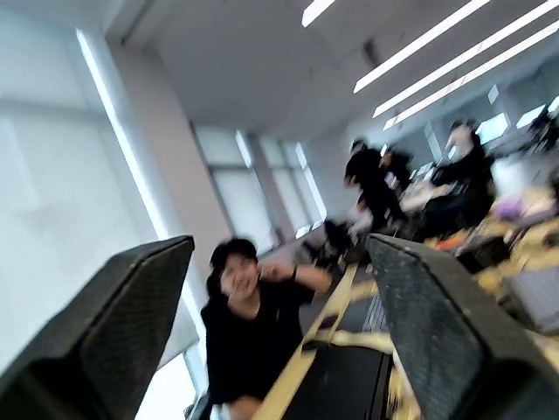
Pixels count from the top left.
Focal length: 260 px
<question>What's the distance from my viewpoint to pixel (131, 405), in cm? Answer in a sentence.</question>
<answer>Pixel (131, 405) appears at a camera distance of 6.5 cm.</answer>
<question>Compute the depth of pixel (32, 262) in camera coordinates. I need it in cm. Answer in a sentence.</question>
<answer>Seen from the camera, pixel (32, 262) lies at a depth of 123.5 cm.</answer>
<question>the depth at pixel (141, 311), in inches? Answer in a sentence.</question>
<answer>The estimated depth of pixel (141, 311) from the camera is 2.7 in.</answer>
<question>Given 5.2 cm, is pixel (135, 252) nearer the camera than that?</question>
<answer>nope</answer>
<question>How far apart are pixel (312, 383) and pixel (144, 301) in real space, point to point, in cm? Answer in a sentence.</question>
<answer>Taking depth into account, pixel (312, 383) and pixel (144, 301) are 78.0 cm apart.</answer>
